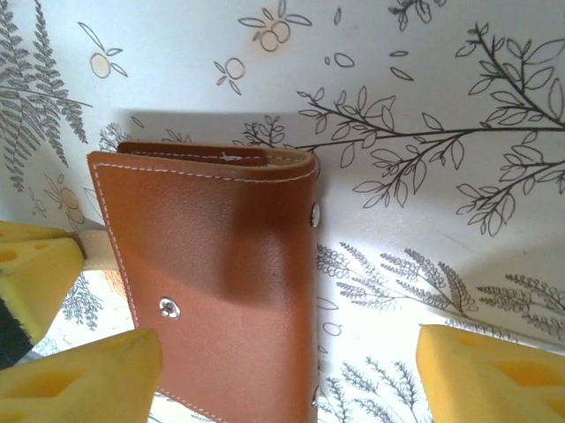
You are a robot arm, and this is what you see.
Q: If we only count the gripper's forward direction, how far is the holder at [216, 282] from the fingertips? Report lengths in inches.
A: Around 0.6 in to go.
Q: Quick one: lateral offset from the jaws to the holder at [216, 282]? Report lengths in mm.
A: About 22 mm left.
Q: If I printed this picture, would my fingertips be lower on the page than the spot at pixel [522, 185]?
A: Yes.
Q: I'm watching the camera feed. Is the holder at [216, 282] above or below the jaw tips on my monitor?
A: The holder at [216, 282] appears above the jaw tips in the 2D image.
